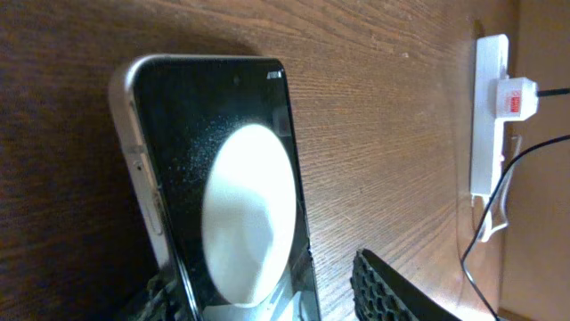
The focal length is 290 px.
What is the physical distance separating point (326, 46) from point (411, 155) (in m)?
0.13

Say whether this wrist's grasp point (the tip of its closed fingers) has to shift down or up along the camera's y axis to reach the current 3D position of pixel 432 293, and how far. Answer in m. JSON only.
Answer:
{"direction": "down", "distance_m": 0.102}

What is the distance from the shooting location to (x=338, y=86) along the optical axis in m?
0.15

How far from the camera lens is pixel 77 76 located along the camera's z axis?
7.3cm

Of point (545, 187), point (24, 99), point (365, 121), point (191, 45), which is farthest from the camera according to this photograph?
point (545, 187)

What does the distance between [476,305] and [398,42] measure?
479 mm

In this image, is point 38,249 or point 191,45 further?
point 191,45

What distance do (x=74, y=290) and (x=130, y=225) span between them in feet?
0.07

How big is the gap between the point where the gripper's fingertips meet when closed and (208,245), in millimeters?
29

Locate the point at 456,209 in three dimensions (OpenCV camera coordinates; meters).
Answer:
(0.200, 0.057, 0.337)

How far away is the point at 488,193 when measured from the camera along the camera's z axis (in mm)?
376

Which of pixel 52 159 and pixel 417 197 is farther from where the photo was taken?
pixel 417 197

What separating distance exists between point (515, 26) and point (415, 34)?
0.55 meters

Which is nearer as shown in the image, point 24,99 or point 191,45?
point 24,99

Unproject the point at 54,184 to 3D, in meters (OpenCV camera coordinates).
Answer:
(-0.057, 0.006, 0.070)

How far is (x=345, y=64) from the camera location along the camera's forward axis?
156 millimetres

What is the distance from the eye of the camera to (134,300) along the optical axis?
61mm

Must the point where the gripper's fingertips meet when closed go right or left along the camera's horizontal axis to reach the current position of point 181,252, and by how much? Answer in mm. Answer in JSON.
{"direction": "left", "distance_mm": 25}

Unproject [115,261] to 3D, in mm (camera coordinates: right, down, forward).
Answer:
(-48, 28, 81)

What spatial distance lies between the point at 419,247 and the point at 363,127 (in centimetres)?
14.6

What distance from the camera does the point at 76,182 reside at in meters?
0.07

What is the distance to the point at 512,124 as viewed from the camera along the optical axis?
672 mm

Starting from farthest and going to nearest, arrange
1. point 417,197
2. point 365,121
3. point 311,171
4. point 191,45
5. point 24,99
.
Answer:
point 417,197
point 365,121
point 311,171
point 191,45
point 24,99

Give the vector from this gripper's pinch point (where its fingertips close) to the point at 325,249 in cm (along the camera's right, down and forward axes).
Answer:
(2.2, 1.3, 5.8)

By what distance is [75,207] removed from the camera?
0.241 ft

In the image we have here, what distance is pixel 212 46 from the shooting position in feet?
0.33

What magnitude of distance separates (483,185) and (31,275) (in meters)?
0.44
